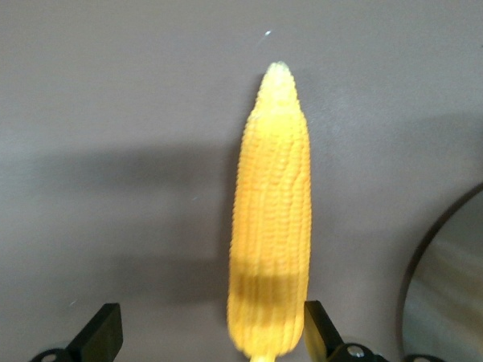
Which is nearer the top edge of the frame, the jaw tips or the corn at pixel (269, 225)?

The corn at pixel (269, 225).

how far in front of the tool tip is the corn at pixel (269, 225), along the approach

1.2cm.

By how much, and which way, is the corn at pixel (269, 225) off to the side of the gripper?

Right 3.0cm.

